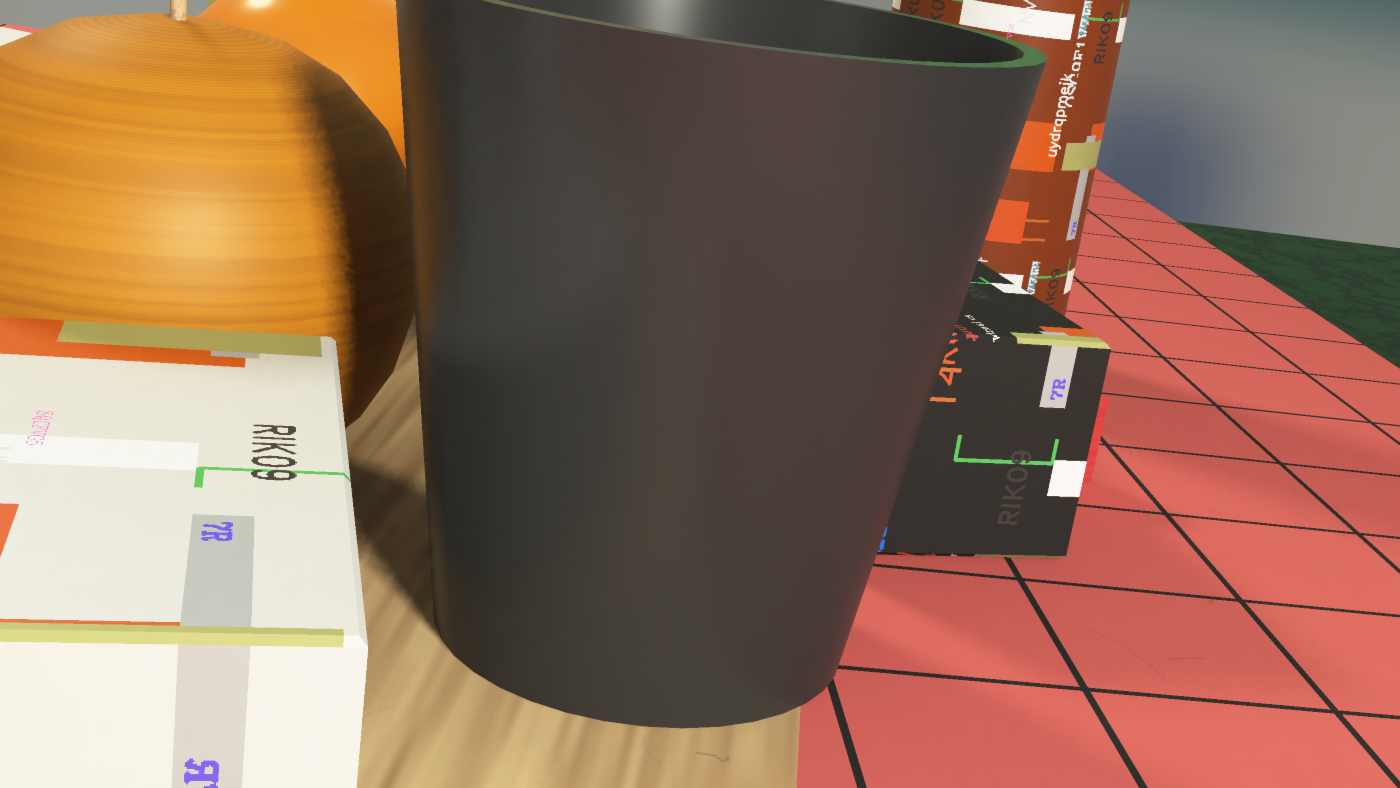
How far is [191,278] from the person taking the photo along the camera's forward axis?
0.783 ft

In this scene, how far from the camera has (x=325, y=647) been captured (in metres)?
0.15

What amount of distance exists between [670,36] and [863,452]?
61 millimetres

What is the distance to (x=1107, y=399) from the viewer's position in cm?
33.8

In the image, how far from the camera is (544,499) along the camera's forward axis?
214 mm

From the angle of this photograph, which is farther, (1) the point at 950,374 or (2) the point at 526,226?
(1) the point at 950,374

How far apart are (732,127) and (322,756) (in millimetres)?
80

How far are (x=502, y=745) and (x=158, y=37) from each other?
0.12 meters

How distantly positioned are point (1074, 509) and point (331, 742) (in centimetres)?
17.2

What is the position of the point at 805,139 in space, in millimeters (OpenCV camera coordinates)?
(12, -28, 191)

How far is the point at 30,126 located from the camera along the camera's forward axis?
0.784ft

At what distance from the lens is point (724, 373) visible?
0.20 meters

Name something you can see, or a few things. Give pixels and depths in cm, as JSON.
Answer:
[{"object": "cup", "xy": [683, 326], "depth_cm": 20.0}]

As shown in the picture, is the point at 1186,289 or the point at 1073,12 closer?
the point at 1073,12

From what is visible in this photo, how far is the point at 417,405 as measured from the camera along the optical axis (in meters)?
0.33

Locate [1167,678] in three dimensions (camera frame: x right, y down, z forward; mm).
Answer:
(71, 43, 261)

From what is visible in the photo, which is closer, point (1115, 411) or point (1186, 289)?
point (1115, 411)

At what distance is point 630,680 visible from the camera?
0.22 m
